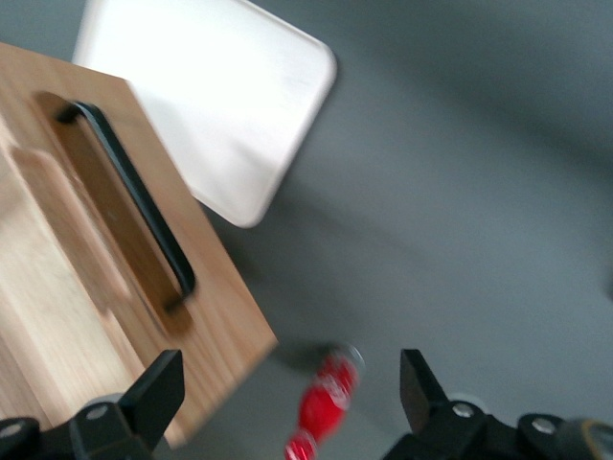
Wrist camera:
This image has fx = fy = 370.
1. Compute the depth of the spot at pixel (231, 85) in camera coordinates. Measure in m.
Its depth is about 0.504 metres.
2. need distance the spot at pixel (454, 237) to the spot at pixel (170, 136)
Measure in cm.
Looks like 42.5 centimetres.
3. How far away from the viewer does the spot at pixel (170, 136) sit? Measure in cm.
It's roughly 55.1 centimetres from the lens.
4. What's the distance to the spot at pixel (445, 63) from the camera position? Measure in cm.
Looks like 41.6 centimetres.
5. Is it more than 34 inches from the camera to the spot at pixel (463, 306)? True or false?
False.
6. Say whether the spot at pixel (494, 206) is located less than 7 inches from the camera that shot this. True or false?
False.
